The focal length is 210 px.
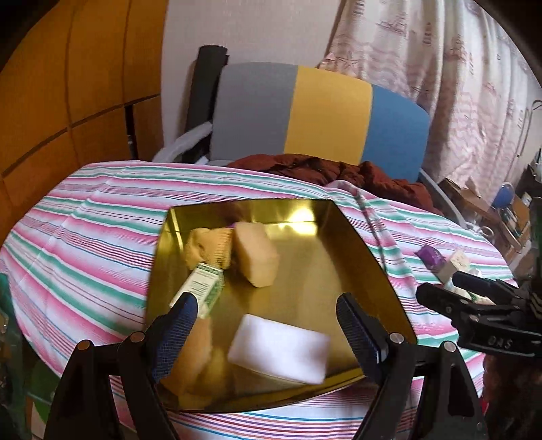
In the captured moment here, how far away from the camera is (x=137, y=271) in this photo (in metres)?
0.26

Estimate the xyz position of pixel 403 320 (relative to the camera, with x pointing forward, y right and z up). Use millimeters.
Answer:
(184, 155, -94)

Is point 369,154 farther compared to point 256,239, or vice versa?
point 369,154

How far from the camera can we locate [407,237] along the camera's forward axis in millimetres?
381

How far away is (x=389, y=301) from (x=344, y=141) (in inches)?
33.54

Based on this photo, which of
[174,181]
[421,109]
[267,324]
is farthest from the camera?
[421,109]

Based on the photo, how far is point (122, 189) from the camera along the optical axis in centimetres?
41.0

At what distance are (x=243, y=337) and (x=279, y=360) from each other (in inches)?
1.68

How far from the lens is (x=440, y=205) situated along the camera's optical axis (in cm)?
69.5

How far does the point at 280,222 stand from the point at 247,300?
159 millimetres

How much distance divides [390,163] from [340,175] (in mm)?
330

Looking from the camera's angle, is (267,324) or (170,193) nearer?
(267,324)

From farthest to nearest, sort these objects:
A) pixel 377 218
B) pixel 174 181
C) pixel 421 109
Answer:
pixel 421 109
pixel 174 181
pixel 377 218

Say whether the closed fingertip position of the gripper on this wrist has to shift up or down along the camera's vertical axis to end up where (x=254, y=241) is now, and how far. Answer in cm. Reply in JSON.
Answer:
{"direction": "up", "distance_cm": 2.9}

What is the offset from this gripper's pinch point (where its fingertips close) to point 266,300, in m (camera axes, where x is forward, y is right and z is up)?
(0.122, 0.001, -0.045)

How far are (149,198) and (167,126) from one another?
45.22 inches

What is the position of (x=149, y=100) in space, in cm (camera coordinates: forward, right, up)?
(91.4, -70.8, 82.8)

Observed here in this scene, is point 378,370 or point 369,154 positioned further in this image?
point 369,154

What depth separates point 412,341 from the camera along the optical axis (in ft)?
0.54

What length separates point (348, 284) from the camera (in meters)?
0.28

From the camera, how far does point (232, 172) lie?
48.6 centimetres

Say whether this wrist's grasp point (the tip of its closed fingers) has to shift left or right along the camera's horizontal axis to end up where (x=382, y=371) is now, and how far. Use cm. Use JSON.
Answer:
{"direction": "right", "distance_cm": 4.4}

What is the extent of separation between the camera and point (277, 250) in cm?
31.7

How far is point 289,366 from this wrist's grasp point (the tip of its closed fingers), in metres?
0.10

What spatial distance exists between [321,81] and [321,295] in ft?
3.09

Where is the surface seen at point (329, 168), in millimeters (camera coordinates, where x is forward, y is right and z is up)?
(833, 271, 294)

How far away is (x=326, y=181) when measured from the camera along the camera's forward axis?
2.255 feet
